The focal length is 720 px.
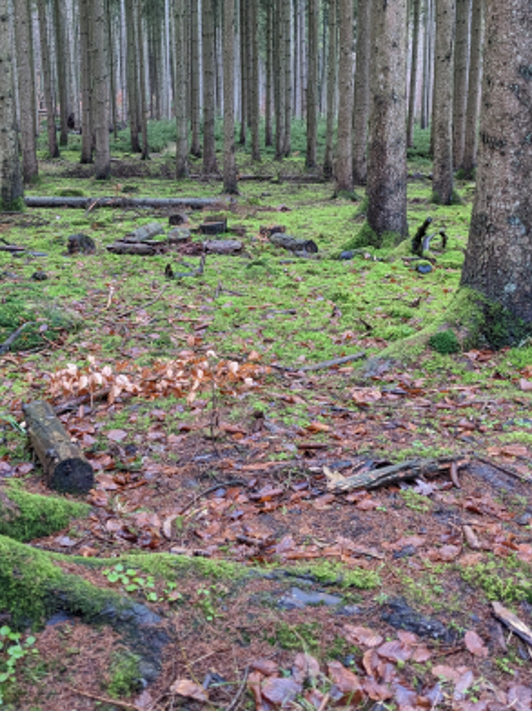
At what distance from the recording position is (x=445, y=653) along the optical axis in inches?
116

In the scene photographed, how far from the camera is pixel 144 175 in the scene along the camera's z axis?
19.5m

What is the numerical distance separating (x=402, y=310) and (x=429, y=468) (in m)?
3.37

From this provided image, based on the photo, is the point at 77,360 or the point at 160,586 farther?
the point at 77,360

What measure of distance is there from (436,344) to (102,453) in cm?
278

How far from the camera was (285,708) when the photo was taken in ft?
8.61

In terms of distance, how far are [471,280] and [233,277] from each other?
3.81m

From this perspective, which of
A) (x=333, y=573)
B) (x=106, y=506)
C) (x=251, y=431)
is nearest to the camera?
(x=333, y=573)

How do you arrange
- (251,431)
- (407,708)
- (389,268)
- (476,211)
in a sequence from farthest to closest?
(389,268)
(476,211)
(251,431)
(407,708)

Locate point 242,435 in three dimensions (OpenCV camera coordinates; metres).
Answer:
(-0.16, 0.51, 4.82)

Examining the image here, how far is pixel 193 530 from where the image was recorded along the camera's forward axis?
377cm

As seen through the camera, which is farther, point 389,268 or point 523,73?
point 389,268

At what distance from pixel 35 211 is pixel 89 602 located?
1196cm

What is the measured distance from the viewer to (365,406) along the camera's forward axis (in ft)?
17.0

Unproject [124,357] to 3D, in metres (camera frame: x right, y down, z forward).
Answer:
(-1.23, 0.01, 6.18)

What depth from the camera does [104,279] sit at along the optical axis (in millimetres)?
8845

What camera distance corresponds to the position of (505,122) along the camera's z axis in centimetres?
543

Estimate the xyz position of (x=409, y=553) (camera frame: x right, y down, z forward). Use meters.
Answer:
(0.64, 0.88, 3.46)

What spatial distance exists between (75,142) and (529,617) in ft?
91.0

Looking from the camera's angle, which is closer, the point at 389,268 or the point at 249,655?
the point at 249,655

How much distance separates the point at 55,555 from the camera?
3033 mm

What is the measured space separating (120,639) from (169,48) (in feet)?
119

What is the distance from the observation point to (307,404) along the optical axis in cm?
528
